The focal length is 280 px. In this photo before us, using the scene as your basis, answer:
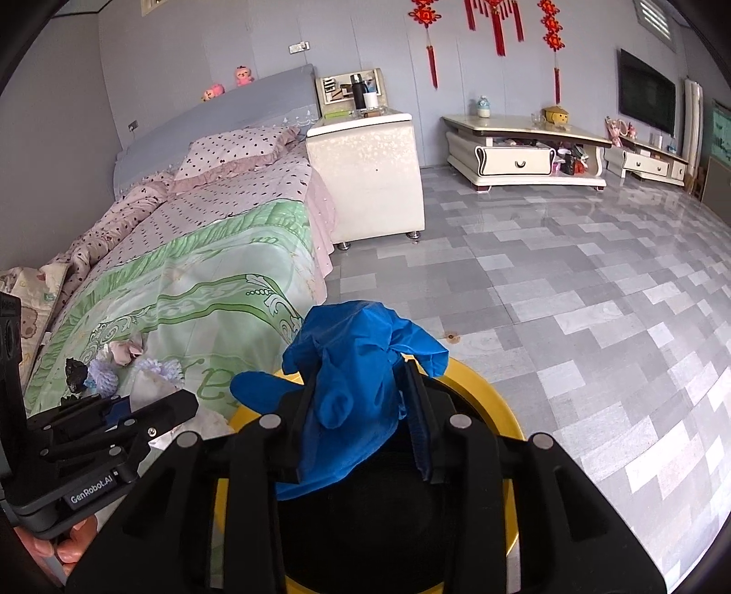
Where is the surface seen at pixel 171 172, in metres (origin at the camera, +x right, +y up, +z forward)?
(-1.404, 0.890, 1.512)

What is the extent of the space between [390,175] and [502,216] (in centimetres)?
73.1

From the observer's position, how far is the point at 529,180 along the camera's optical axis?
1.582 m

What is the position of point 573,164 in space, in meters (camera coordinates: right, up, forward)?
(1.591, 1.019, 1.551)

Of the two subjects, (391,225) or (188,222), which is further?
(391,225)

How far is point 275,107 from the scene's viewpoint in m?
1.519

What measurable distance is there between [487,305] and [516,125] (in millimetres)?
1447

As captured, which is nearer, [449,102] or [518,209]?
[518,209]

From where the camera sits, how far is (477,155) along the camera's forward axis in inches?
59.76

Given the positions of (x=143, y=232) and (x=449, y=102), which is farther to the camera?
(x=449, y=102)

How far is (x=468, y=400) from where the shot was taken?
23.9cm

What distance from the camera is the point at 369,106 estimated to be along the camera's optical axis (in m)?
1.329

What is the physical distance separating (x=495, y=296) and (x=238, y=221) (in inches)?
35.29

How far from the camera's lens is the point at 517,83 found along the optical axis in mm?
1626

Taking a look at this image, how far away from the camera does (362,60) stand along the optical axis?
157.3cm

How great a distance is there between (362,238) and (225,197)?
669 mm

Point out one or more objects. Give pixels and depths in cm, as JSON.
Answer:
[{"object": "blue rubber glove", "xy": [361, 357], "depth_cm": 9.9}]

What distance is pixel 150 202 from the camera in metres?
1.325
